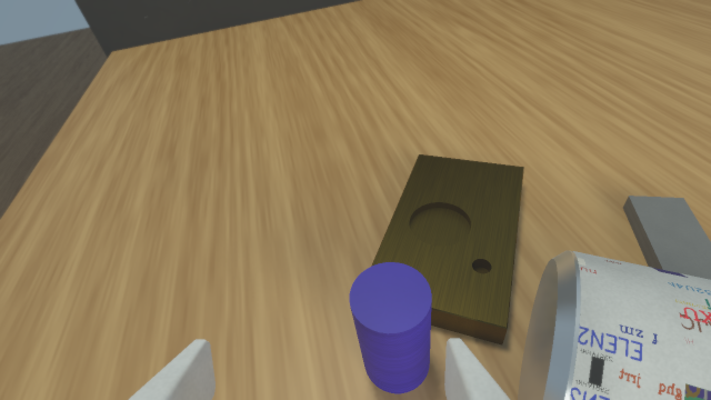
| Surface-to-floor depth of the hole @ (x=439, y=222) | 0.5 centimetres |
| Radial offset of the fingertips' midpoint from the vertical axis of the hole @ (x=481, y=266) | 9.7 centimetres |
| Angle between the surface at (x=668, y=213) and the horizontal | 0 deg |
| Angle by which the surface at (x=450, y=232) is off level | 0 deg |
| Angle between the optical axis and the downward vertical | 48 deg |
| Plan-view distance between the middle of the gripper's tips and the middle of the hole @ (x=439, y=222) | 11.5 centimetres |
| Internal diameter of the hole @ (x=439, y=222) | 3.4 centimetres |
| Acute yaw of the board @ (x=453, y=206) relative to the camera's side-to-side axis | 69 deg |
